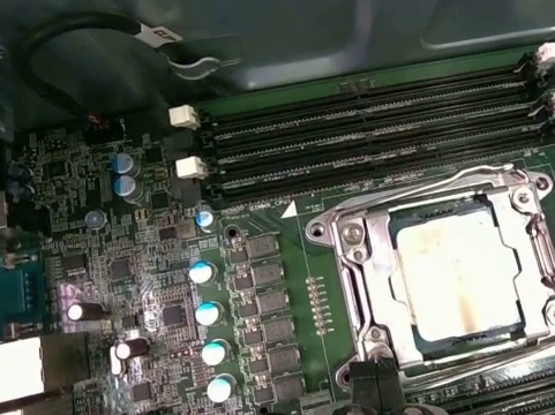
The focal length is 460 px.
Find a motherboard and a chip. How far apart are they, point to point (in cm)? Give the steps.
Motherboard: at (223, 231), depth ≈ 17.6 cm
Chip: at (284, 360), depth ≈ 16.0 cm
Gap in the image plane ≈ 5.1 cm
Depth gap = 17.6 - 16.0 = 1.6 cm
Straight-line distance = √(gap in the image plane² + depth gap²) = √(5.1² + 1.6²) = 5.3 cm
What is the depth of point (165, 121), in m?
0.184
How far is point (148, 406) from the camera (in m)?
0.161
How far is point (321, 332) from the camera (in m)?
0.170
